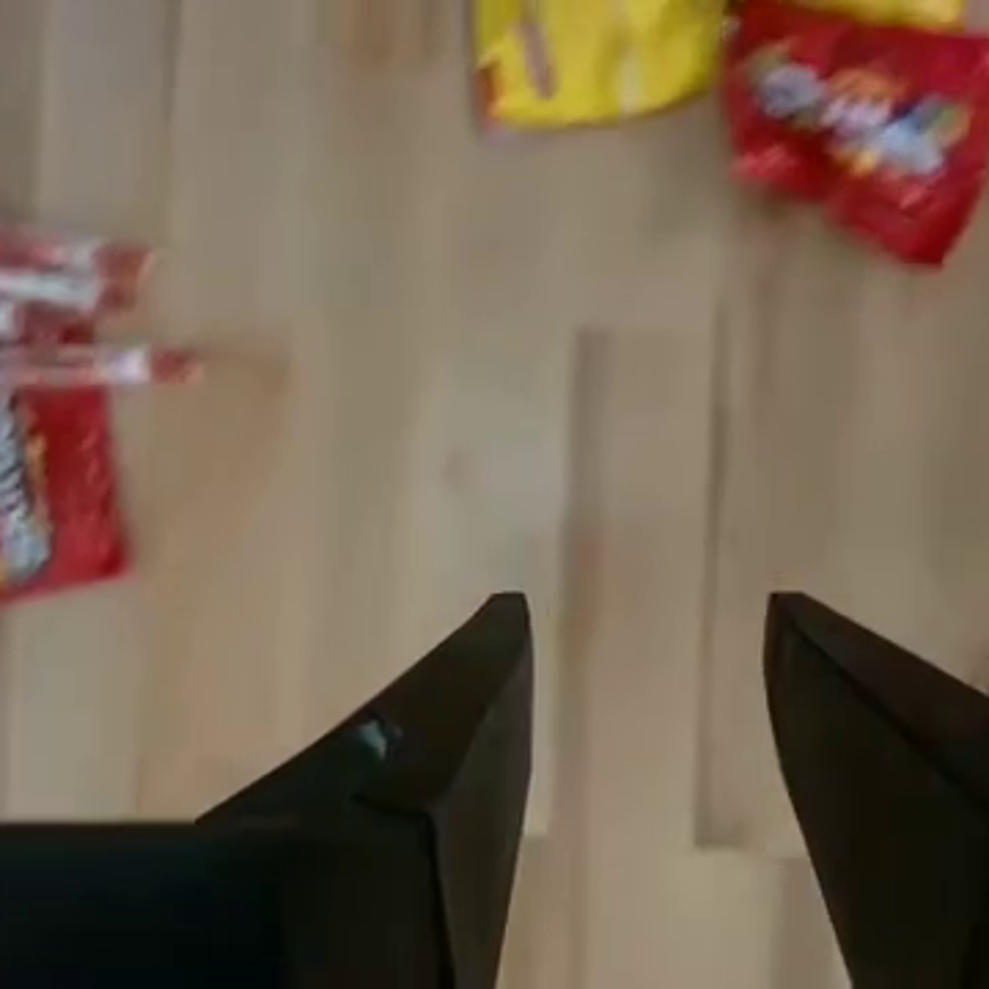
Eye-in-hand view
Ignoring horizontal offset, is the red square packet at (6,451) down or up from the yellow packet at (581,59) in the frame?
Answer:
down
Relative to the yellow packet at (581,59), is the red square packet at (6,451) on the left or the right in the image?
Answer:
left
Does forward motion of 39 cm put the gripper's fingertips on the far side of the point level with the red square packet at (6,451)? Answer yes or no.
Answer:
yes
Will moving the gripper forward by 38 cm undershoot the yellow packet at (581,59) at the fingertips? Answer yes or no.
Answer:
no
